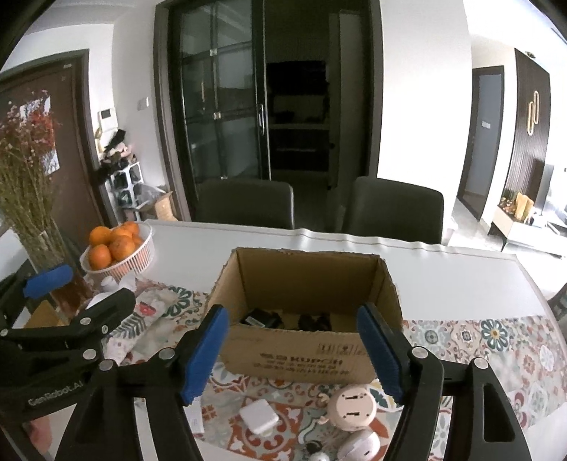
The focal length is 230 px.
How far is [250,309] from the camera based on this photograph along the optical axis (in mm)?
426

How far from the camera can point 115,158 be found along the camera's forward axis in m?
1.45

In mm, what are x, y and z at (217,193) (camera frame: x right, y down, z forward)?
(-234, -133, 789)

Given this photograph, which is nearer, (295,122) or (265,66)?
(265,66)

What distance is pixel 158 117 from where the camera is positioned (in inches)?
56.16

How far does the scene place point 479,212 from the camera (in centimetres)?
228.6

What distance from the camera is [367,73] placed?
116.1 cm

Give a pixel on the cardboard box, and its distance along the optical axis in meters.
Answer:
[303, 349], 0.234 meters

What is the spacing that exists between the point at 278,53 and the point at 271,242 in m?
1.43

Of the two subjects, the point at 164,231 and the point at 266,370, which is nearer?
the point at 266,370

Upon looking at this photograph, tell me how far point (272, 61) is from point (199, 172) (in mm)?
1050

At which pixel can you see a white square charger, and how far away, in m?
(258, 415), 0.232 m

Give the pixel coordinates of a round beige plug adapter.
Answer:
(353, 404)

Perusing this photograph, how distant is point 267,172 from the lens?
160.4 centimetres

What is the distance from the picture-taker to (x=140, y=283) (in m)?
0.42

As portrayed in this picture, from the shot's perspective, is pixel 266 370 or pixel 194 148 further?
pixel 194 148

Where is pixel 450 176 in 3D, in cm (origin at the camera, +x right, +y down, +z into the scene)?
(109.0, -37.9, 118.6)

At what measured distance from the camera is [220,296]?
29.0cm

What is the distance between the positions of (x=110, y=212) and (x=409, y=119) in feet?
8.01

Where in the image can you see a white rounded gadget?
[359,447]

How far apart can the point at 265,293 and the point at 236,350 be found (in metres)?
0.15
